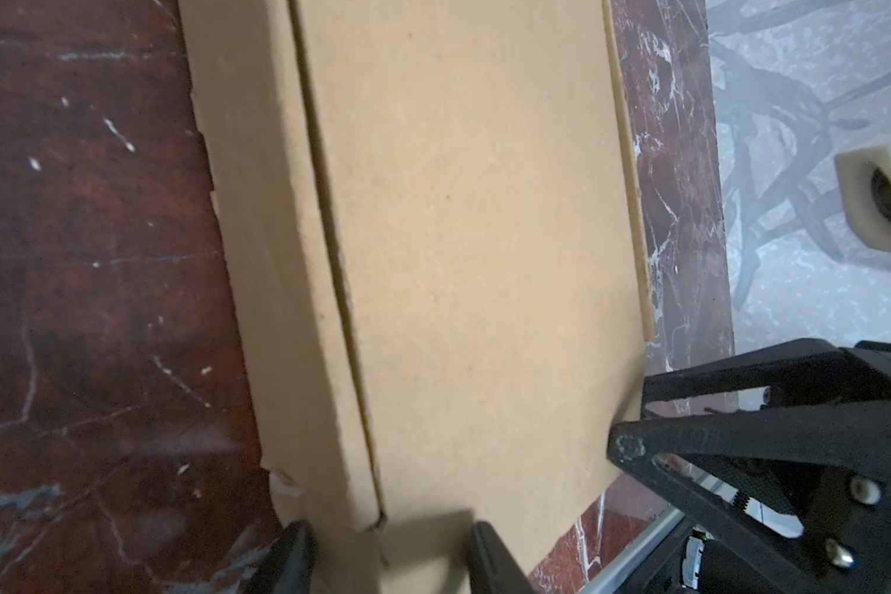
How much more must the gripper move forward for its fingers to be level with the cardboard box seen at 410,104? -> In the gripper's forward direction, the gap from the tips to the cardboard box seen at 410,104 measures 1.5 in.
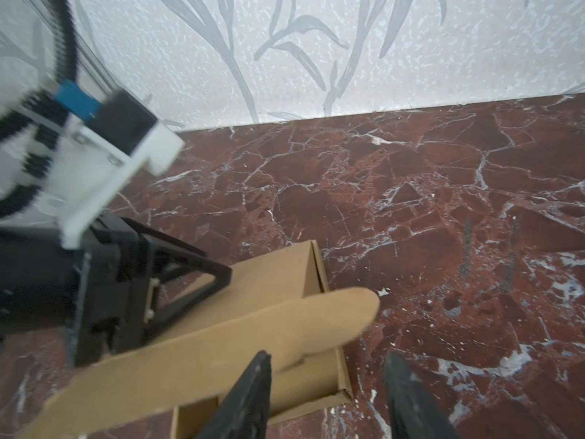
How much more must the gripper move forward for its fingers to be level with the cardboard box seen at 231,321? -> In the gripper's forward direction, the gap from the tips to the cardboard box seen at 231,321 measures 1.8 in.
